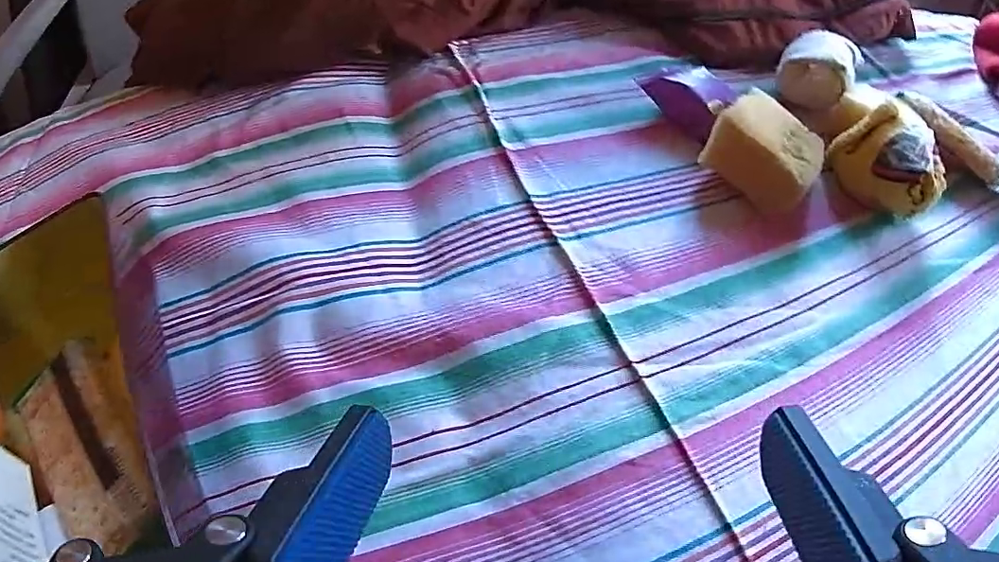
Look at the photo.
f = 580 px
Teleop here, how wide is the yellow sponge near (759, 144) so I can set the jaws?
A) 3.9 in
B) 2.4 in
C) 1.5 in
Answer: B)
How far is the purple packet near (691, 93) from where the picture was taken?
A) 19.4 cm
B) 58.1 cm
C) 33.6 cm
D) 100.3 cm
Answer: C)
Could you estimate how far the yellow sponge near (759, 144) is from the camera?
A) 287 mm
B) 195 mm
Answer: A)
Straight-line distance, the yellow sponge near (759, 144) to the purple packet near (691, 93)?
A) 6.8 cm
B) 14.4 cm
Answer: A)
